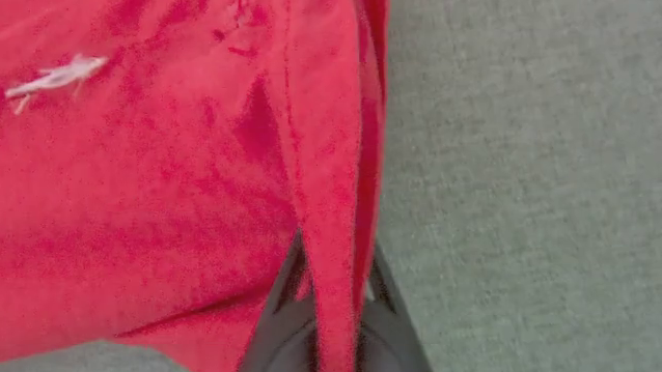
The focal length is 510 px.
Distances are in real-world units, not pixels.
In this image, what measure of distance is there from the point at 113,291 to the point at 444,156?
0.284 ft

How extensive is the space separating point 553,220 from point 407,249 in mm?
34

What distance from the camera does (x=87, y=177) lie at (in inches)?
4.87

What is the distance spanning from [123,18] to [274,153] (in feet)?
0.172

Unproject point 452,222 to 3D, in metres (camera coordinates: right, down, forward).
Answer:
(0.029, 0.009, 0.120)

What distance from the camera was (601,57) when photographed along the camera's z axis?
0.120m

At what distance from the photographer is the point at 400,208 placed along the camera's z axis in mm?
122

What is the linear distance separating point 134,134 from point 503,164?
0.088 m

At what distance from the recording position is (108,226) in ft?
0.406

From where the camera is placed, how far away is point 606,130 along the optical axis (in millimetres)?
118

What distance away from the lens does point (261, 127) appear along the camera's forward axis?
115 millimetres

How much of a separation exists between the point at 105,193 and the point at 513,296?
98 millimetres

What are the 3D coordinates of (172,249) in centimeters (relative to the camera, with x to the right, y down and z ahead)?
(-3.8, 1.5, 12.4)

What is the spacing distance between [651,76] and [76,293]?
147 mm

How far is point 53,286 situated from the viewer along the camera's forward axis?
0.127 meters

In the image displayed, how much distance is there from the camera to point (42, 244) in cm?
12.6

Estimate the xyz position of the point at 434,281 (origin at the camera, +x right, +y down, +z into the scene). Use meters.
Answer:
(0.024, 0.022, 0.119)

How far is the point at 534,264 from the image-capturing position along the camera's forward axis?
0.117 m
